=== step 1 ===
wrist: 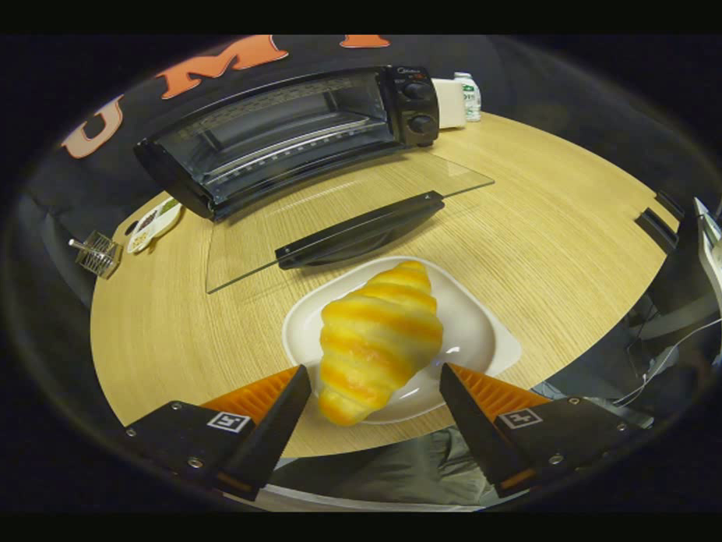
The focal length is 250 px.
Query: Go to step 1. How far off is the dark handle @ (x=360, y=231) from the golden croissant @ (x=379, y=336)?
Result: 3.8 in
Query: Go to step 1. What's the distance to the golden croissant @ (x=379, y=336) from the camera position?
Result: 5.1 in
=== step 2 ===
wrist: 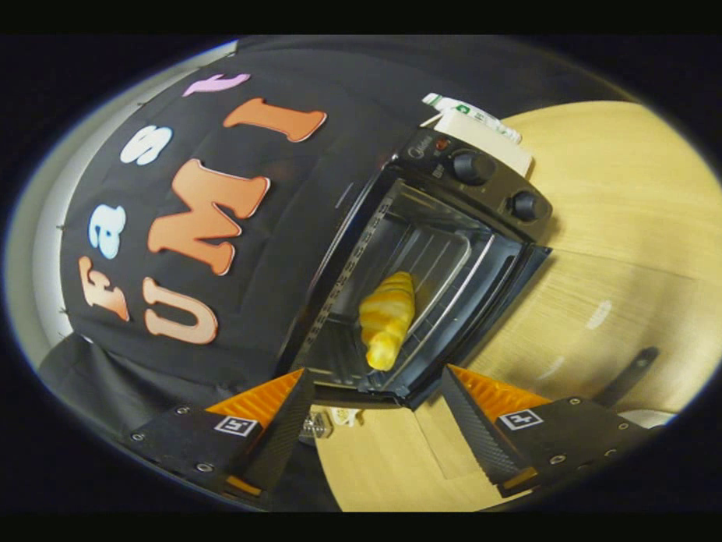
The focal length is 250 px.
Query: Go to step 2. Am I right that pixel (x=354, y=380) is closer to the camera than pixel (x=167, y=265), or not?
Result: yep
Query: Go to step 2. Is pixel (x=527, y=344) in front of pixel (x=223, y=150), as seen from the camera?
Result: yep
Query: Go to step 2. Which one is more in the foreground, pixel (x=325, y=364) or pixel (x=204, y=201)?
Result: pixel (x=325, y=364)
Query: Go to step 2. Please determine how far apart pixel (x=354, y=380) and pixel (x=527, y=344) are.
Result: 8.8 in
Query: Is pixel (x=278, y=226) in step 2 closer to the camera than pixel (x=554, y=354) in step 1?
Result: nope
